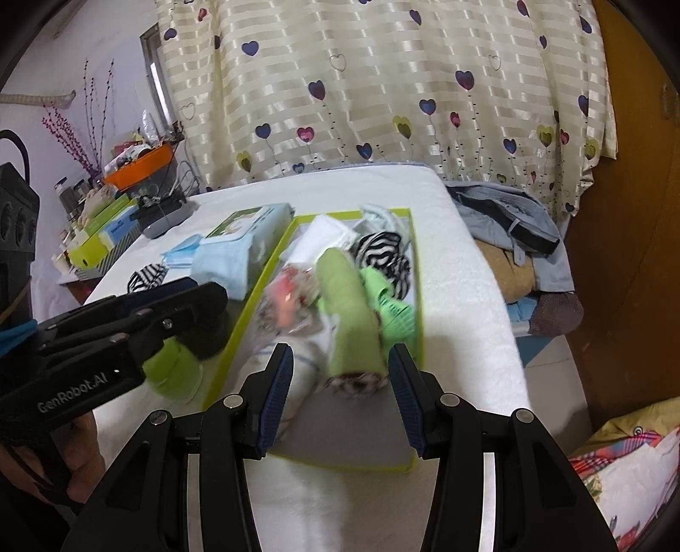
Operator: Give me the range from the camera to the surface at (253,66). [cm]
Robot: about 50.4 cm
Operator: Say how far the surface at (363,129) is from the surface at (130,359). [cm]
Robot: about 71.9 cm
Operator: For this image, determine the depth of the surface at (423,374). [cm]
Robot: about 9.5 cm
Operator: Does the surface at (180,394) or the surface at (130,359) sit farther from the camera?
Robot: the surface at (180,394)
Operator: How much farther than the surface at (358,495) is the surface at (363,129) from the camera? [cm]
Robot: about 48.6 cm
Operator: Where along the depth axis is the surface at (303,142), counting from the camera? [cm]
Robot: about 67.8 cm
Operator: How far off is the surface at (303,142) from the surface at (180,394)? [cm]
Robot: about 71.0 cm
